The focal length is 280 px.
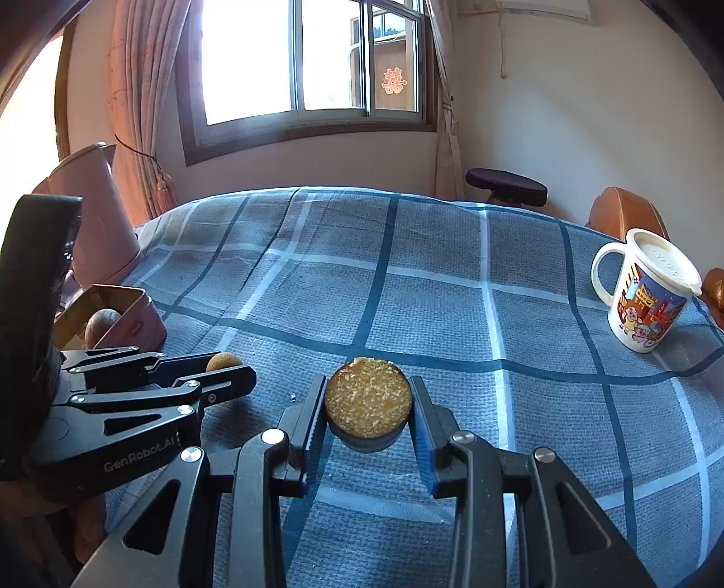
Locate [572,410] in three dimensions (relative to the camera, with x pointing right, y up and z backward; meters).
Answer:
(0.143, -0.068, -0.143)

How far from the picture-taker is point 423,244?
0.28 metres

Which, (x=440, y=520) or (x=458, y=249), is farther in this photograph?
(x=458, y=249)

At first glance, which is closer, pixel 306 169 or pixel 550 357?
pixel 550 357

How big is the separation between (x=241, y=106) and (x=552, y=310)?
1.42m

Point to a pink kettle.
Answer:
(90, 212)

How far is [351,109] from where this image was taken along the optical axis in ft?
4.39

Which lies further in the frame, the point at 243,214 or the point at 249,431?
the point at 243,214

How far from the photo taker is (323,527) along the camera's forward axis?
4.13 inches

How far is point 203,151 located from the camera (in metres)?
0.86

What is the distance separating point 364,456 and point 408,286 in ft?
0.53

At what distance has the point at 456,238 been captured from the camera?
27.6 cm

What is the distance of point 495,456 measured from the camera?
0.07 meters

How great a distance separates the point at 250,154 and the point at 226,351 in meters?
1.18

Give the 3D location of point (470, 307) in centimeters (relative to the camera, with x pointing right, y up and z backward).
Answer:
(9.3, 0.4, -23.3)

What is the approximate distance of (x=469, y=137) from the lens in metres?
1.93

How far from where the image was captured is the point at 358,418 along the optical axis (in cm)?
9.5

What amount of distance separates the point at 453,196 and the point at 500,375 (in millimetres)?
2265
